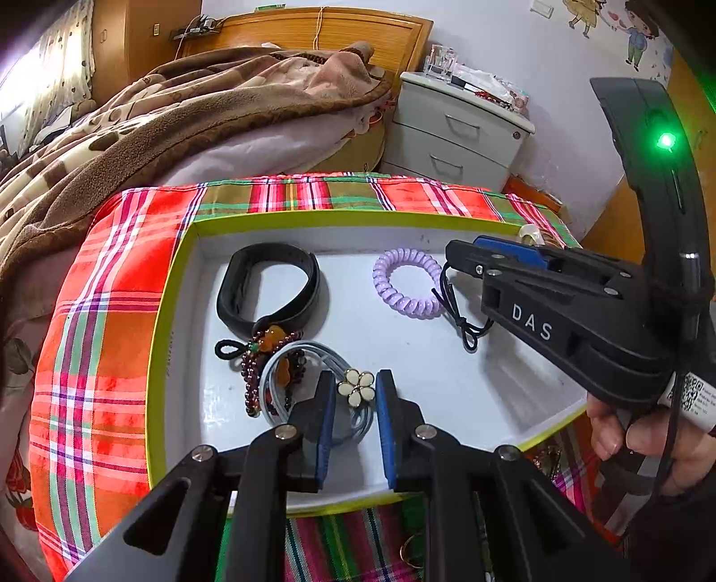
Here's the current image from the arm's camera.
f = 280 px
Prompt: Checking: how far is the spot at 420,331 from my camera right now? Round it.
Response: I'd say 16 cm.

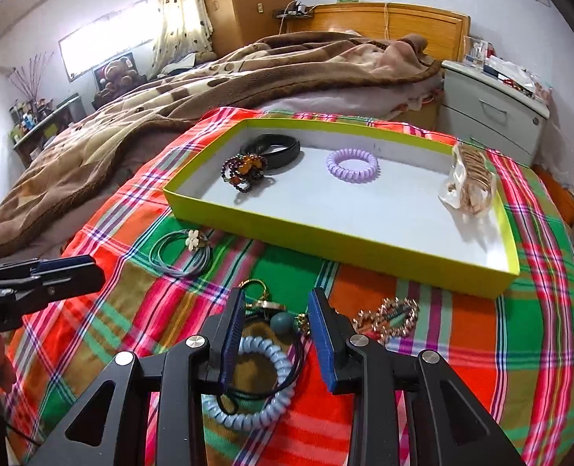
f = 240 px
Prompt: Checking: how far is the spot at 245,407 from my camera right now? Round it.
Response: I'd say 10 cm.

